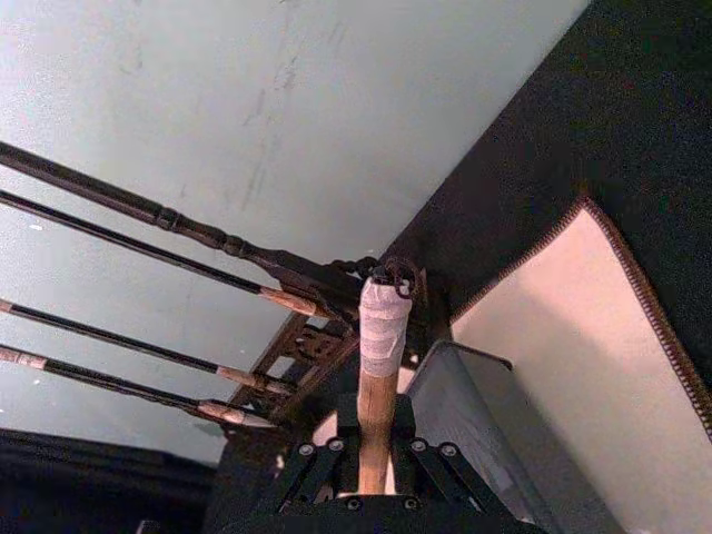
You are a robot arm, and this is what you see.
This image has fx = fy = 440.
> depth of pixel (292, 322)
I'd say 0.317 meters.
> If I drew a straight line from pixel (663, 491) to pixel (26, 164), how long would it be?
~0.322 meters
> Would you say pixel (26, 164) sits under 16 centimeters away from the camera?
no
